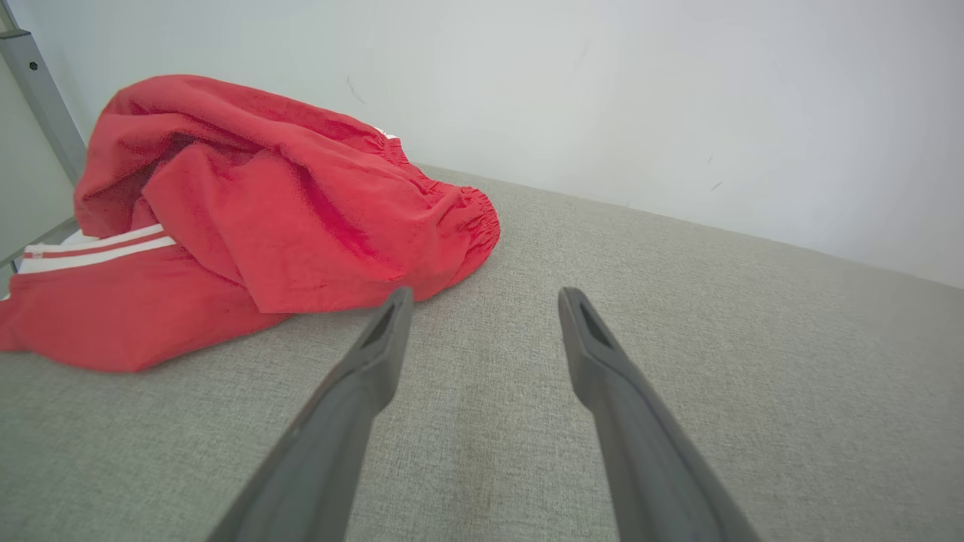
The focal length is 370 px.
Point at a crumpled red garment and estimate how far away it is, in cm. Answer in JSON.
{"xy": [286, 219], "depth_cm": 17.4}
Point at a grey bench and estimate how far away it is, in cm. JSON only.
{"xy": [753, 361], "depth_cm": 24.2}
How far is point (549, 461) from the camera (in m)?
0.176
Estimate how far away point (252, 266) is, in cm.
17.1
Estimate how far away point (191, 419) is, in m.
0.167
